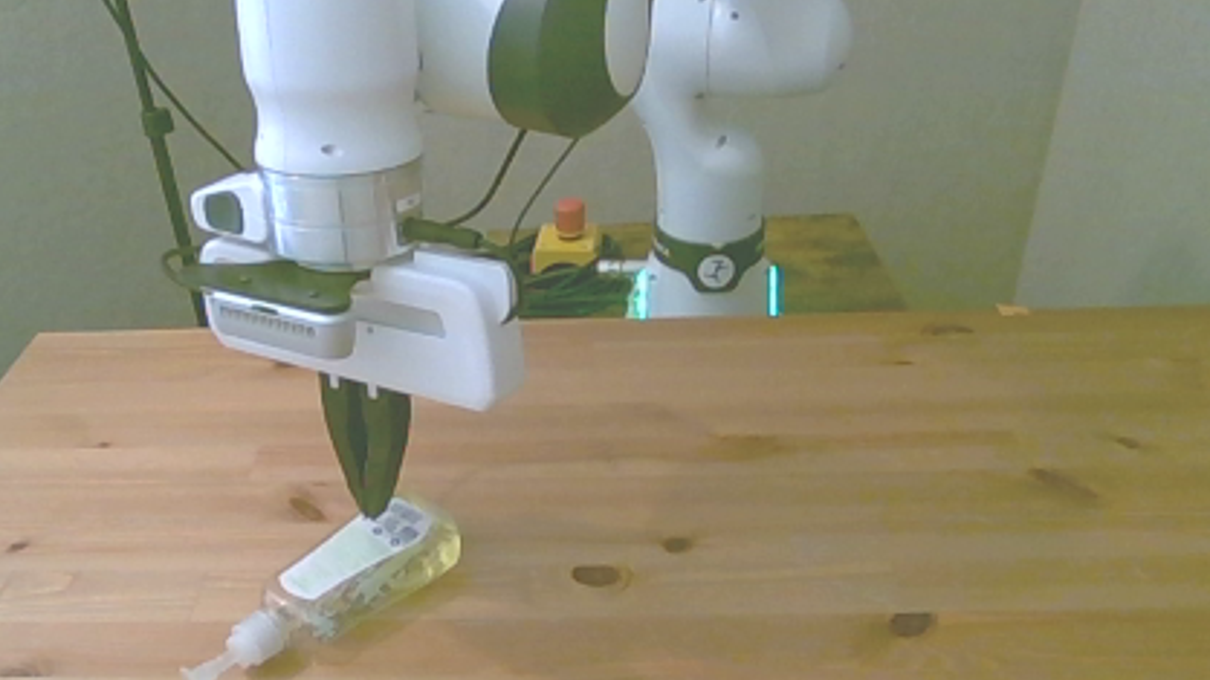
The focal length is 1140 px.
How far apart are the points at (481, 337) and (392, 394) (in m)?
0.091
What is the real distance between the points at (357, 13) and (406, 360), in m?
0.178
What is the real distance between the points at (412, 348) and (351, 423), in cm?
8.4
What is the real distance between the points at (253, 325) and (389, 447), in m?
0.105
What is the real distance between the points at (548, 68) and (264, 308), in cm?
21.4
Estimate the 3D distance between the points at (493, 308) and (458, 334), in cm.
2.2
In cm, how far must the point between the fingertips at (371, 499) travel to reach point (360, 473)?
2.8
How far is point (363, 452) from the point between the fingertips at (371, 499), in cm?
4.2
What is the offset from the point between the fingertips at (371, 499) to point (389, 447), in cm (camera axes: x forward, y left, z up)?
-2.6, -1.4, 3.3
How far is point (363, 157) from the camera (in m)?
0.560
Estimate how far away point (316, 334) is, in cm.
63.7
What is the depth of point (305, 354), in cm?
64.8
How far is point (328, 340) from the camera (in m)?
0.634
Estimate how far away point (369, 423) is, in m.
0.656
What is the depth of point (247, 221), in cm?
60.1
